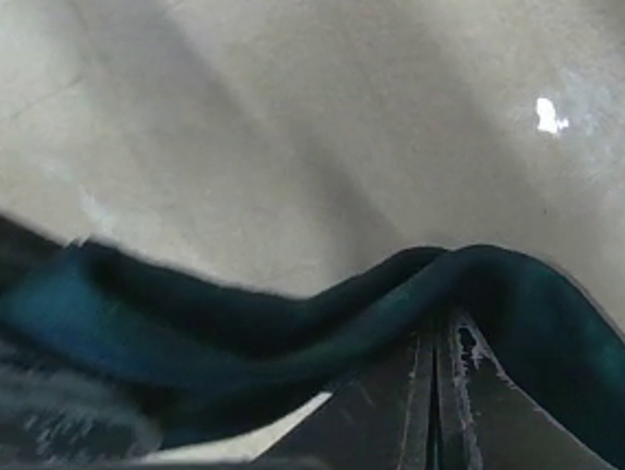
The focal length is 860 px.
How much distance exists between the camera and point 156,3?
181mm

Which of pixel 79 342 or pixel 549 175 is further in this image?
pixel 549 175

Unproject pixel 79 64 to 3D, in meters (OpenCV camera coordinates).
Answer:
(-0.050, -0.037, 0.196)

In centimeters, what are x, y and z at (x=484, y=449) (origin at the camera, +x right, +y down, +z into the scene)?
(1.7, 2.1, 8.3)

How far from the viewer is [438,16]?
5.76 inches

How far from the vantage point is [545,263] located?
0.143 metres

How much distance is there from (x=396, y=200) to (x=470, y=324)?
0.112ft

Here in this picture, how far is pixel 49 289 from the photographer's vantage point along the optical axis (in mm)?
94

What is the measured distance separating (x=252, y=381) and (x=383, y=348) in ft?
0.067

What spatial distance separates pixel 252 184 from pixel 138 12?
44 mm

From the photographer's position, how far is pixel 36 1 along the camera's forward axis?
0.655ft

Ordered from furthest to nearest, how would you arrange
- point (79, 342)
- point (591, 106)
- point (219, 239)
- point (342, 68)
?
1. point (219, 239)
2. point (342, 68)
3. point (591, 106)
4. point (79, 342)

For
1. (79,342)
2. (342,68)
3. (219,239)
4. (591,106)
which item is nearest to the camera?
(79,342)

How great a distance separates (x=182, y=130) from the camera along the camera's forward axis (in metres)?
0.183

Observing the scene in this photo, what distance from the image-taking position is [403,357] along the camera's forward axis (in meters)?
0.115

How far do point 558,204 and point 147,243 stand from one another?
94 mm

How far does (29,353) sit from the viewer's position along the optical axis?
95mm

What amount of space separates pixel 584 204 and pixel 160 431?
75 millimetres

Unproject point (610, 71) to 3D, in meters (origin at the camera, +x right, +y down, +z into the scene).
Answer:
(0.047, -0.026, 0.131)

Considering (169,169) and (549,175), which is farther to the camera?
(169,169)

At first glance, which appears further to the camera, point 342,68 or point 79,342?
point 342,68

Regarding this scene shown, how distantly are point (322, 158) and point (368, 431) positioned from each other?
83mm

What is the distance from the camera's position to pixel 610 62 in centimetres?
13.1
